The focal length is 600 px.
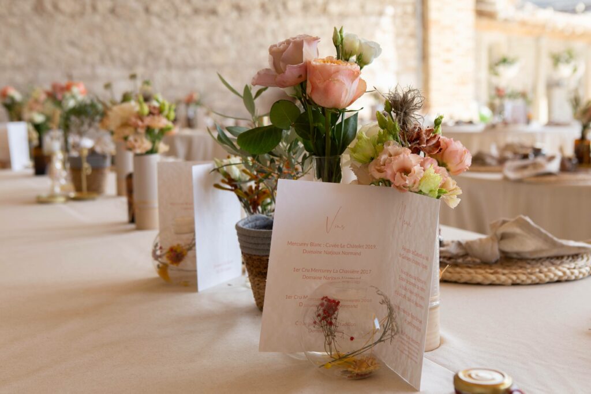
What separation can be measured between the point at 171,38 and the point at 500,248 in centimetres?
731

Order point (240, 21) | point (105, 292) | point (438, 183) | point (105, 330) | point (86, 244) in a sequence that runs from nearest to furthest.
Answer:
point (438, 183) < point (105, 330) < point (105, 292) < point (86, 244) < point (240, 21)

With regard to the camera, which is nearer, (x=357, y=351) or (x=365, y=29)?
(x=357, y=351)

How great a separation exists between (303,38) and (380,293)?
14.0 inches

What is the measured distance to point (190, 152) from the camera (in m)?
5.41

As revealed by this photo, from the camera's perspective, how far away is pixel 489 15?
962 centimetres

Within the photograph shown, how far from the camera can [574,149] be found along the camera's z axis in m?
2.63

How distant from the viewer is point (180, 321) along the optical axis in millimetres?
1015

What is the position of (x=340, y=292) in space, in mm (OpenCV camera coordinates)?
(58, 124, 777)

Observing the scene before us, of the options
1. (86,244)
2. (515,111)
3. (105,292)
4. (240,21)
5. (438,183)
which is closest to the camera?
(438,183)

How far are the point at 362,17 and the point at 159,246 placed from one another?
26.6 ft

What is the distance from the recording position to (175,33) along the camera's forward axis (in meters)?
7.91

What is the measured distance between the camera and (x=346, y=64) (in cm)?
77

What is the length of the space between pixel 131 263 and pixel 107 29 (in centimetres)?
686

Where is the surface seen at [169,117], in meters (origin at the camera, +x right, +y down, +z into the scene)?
(-0.38, -0.24, 1.82)

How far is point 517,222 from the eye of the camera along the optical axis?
1242 mm

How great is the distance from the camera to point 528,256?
123 centimetres

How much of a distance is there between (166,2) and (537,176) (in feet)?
21.4

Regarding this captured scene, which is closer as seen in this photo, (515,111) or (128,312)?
(128,312)

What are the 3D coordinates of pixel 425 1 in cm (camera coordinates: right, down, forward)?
(194, -293, 895)

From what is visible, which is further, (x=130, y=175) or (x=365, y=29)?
(x=365, y=29)

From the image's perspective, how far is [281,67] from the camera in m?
0.82

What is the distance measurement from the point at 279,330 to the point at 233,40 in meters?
7.79
